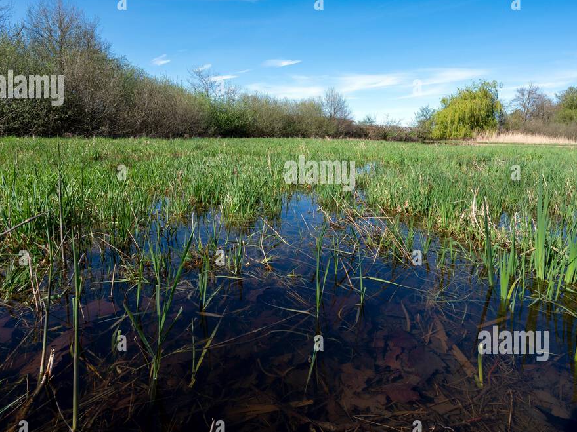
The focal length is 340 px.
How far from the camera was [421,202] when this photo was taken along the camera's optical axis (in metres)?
4.40

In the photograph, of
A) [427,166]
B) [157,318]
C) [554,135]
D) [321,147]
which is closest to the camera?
[157,318]

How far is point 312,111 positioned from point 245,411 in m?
37.9

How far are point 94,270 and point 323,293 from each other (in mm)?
1716

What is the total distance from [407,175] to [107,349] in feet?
17.1

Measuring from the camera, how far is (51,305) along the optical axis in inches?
86.2

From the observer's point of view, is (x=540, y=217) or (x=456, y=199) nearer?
(x=540, y=217)

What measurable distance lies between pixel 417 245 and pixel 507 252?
0.80 meters

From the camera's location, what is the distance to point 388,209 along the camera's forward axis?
4745 mm

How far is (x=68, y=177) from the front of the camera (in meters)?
4.53

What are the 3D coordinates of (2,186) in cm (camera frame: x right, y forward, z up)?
(-260, 338, 28)

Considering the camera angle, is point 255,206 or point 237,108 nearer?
point 255,206

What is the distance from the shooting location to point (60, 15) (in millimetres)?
22516

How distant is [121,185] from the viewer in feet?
14.7

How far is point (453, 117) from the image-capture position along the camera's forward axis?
30.3m

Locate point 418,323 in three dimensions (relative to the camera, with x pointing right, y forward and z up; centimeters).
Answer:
(76, 193, -62)

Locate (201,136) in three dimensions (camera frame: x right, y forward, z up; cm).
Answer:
(-698, 2834, 658)

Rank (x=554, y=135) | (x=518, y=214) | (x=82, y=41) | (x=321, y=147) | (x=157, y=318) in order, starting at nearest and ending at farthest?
(x=157, y=318) < (x=518, y=214) < (x=321, y=147) < (x=82, y=41) < (x=554, y=135)

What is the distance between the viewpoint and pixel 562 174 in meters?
5.74

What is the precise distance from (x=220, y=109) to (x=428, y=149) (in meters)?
21.5

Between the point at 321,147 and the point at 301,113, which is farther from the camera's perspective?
the point at 301,113

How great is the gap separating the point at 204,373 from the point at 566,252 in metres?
2.51

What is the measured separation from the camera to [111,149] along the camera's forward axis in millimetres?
10181
